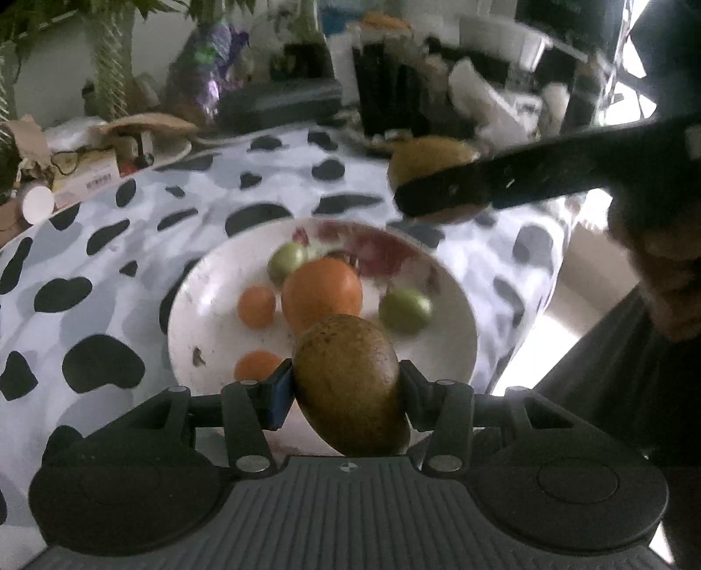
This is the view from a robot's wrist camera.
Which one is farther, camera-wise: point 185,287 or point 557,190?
Point 185,287
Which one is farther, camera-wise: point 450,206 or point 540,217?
Point 540,217
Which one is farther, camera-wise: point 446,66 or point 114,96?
Point 446,66
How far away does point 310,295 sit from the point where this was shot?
Around 18.8 centimeters
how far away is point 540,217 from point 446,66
Around 36.3 centimeters
